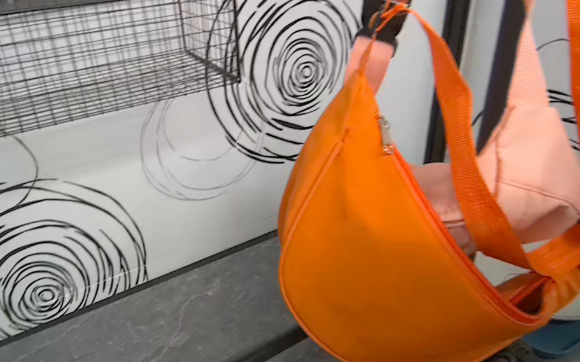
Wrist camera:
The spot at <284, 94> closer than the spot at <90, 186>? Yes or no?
No

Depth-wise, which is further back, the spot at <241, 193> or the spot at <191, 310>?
The spot at <241, 193>

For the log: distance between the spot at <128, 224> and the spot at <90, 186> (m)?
Approximately 0.082 metres

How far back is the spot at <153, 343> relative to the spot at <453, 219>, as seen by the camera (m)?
Approximately 0.202 metres

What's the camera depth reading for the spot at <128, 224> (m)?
Approximately 0.622 metres

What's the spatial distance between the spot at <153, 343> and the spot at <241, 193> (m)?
Approximately 0.269 metres

